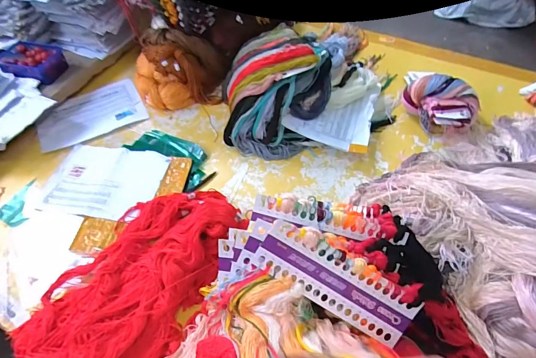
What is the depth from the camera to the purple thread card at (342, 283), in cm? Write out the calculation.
Edges: (266, 234), (407, 328)
Physical size across the line of sight ≈ 24.6 cm
Apparent size = √((407 - 266)² + (328 - 234)²) = 169 px
Focal length ≈ 330 px
Distance = focal length × physical size / apparent size = 330 × 24.6 / 169 = 48.0 cm
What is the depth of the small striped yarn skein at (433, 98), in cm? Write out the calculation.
Edges: (402, 103), (480, 103)
Physical size across the line of sight ≈ 19.5 cm
Apparent size = 480 - 402 = 78 px
Distance = focal length × physical size / apparent size = 330 × 19.5 / 78 = 82.5 cm
